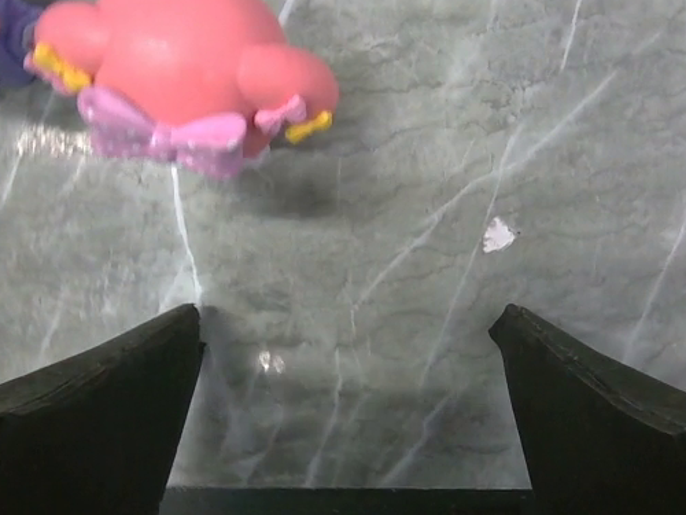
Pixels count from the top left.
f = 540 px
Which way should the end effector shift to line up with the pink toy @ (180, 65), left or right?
left
